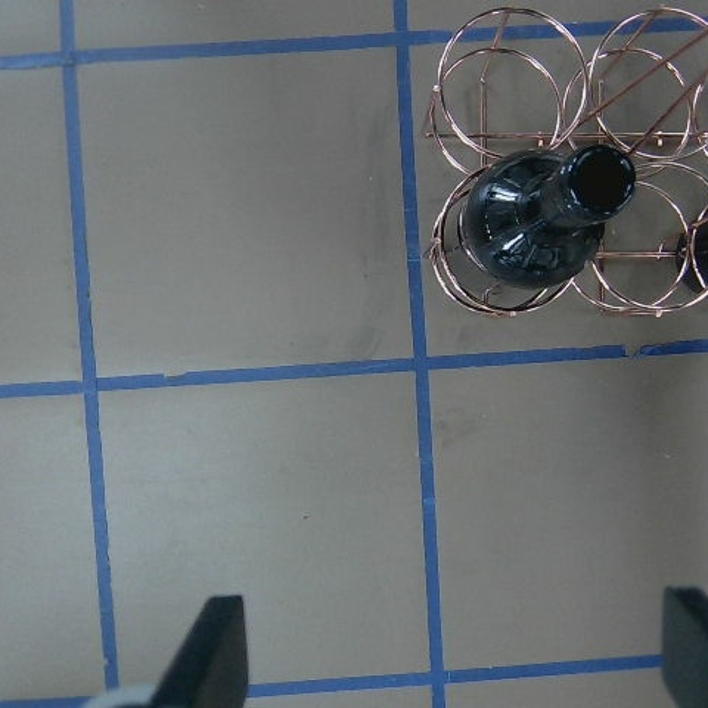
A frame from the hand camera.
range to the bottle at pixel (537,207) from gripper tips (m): 0.206
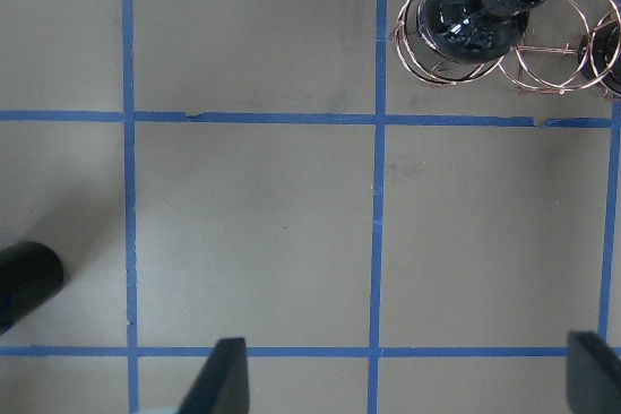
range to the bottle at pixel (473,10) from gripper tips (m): 0.230
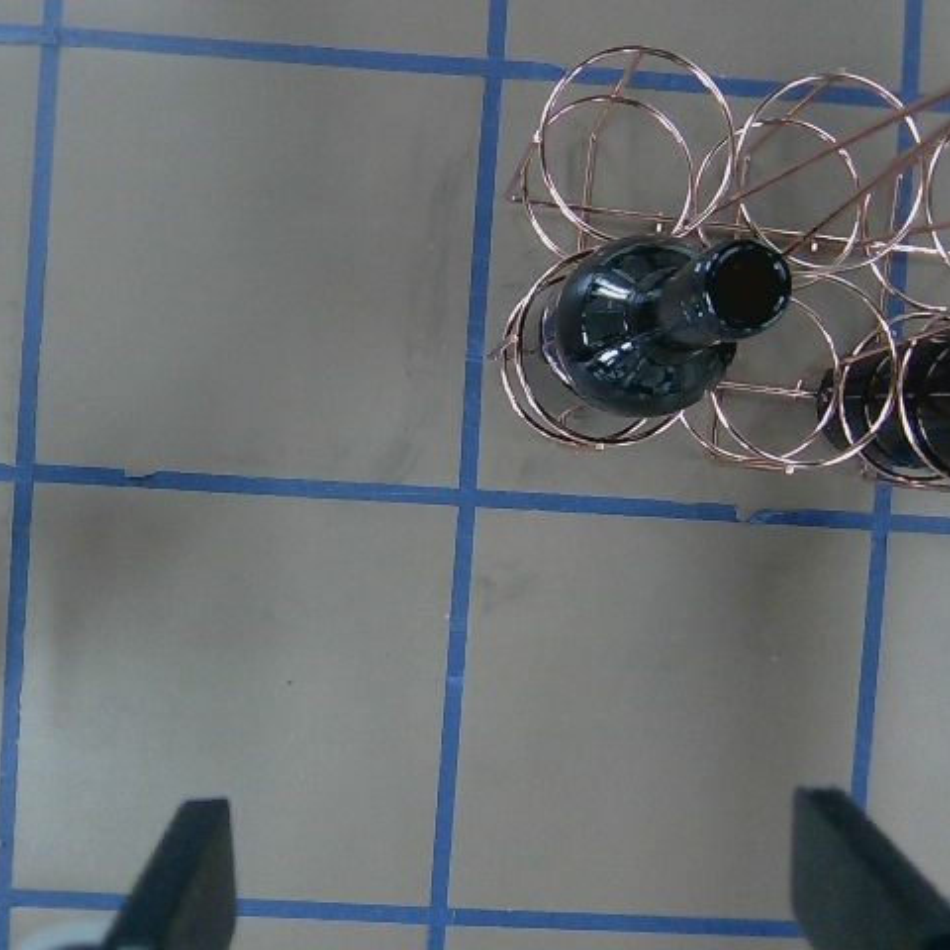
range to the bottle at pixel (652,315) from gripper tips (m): 0.205
